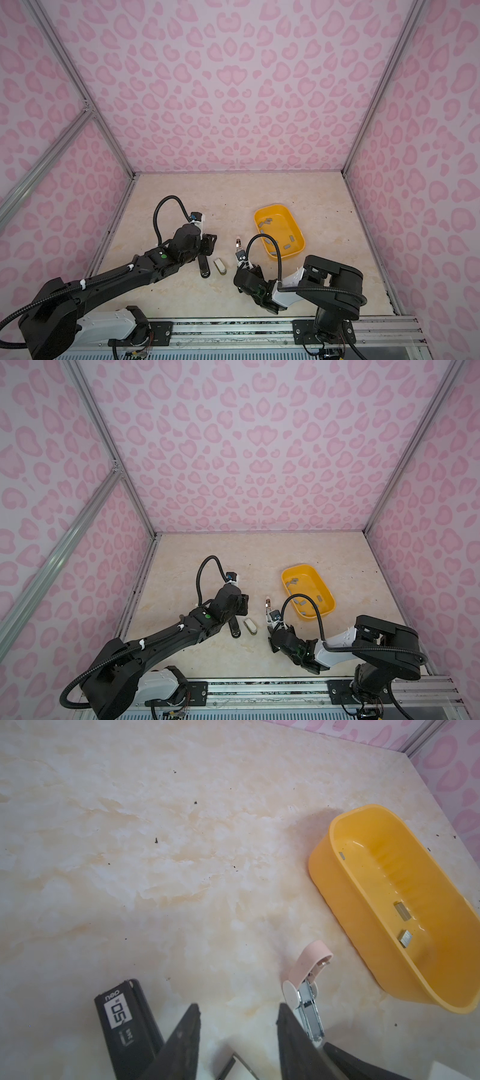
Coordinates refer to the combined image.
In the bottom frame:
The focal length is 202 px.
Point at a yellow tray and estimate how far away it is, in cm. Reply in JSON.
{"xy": [346, 907], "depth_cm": 25.0}
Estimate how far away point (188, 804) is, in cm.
27.9
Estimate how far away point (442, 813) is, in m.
0.502
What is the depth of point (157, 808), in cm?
26.2
